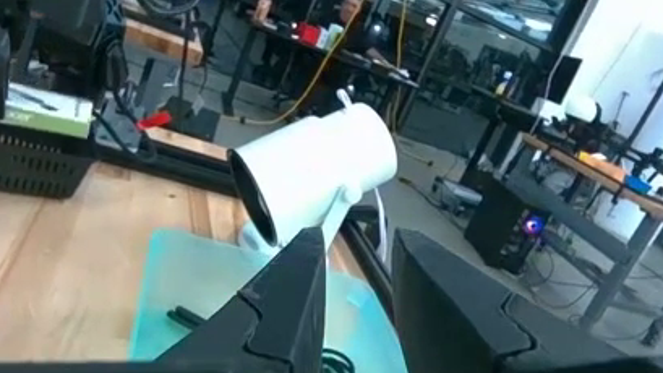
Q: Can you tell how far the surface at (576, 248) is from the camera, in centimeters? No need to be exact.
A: 345
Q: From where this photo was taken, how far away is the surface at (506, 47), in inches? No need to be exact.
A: 197
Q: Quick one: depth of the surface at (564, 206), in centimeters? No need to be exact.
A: 333
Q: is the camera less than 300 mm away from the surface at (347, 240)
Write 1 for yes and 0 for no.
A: 0
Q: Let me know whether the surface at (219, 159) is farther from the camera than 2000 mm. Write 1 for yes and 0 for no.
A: 0
